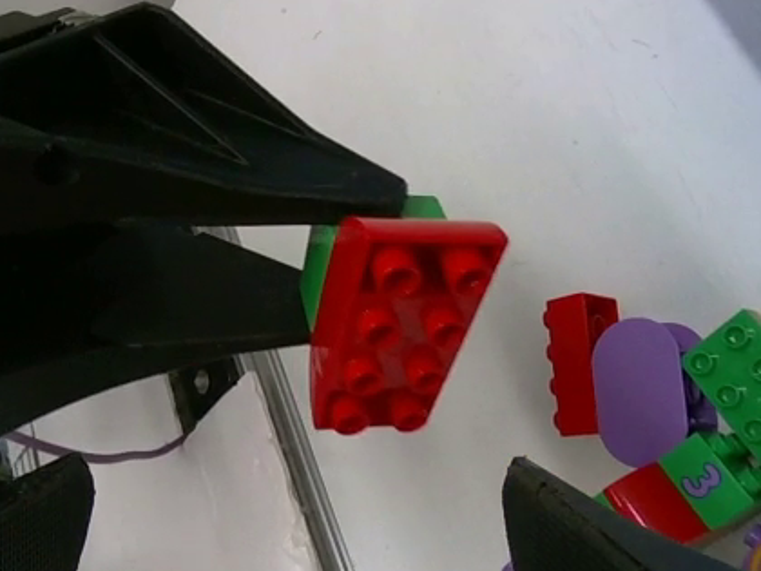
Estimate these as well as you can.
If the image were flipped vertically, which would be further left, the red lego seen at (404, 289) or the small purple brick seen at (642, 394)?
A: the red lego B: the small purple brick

A

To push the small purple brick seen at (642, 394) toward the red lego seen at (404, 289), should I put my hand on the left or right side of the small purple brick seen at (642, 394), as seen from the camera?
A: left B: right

B

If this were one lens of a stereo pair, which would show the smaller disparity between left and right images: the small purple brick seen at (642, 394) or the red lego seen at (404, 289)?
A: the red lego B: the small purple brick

B

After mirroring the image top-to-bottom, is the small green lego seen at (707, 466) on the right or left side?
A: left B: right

B

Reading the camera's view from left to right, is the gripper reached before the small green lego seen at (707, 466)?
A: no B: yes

B

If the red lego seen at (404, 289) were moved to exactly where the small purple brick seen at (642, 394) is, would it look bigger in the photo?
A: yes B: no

B

